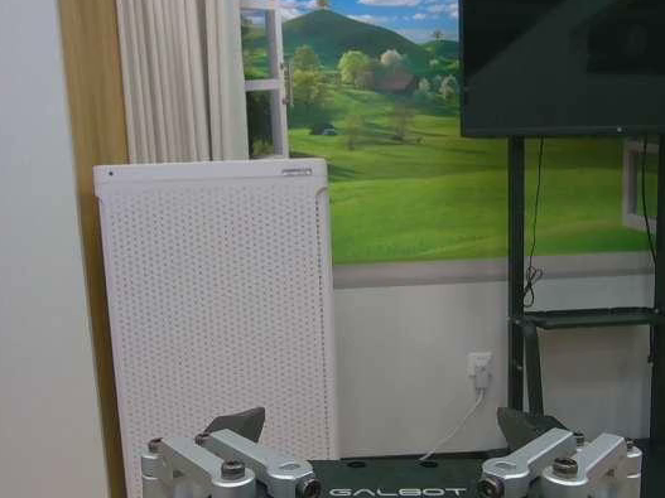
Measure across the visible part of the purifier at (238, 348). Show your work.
True size ≈ 54.8 cm
Edge pixels: (114, 360), (333, 339)
Size in pixels = √((333 - 114)² + (360 - 339)²) = 220 px
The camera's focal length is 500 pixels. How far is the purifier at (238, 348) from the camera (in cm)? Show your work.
Distance from the camera = focal length · true size / size in pixels = 500 · 54.8 / 220 = 124.5 cm
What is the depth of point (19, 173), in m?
1.21
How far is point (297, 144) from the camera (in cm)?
168.1
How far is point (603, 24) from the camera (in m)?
1.42
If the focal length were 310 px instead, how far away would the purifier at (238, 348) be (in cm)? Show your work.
Distance from the camera = focal length · true size / size in pixels = 310 · 54.8 / 220 = 77.2 cm
